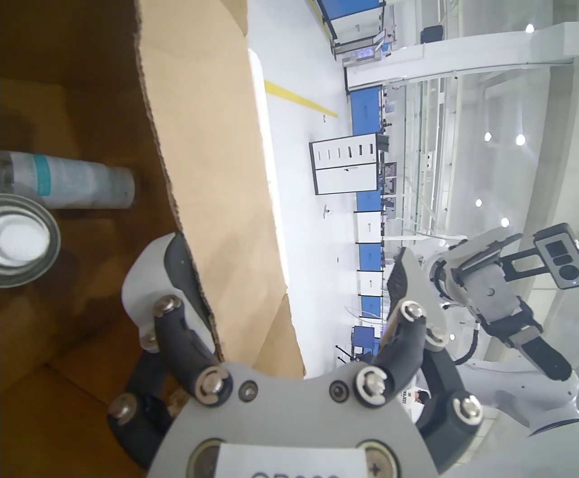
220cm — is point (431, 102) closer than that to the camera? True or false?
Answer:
False
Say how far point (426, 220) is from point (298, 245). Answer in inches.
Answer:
197in
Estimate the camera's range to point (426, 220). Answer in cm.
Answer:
596cm
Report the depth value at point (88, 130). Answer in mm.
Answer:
185mm
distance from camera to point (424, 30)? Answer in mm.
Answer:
3882mm
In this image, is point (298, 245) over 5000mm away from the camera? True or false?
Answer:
False
